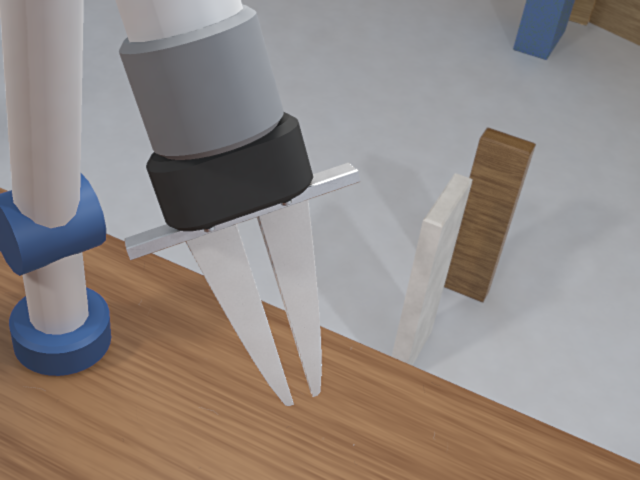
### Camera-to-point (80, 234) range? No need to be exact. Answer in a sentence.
It's roughly 2 ft from the lens.

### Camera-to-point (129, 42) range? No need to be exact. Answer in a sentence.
It's roughly 1 ft from the lens.

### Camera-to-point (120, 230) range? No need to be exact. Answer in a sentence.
It's roughly 7 ft from the lens.

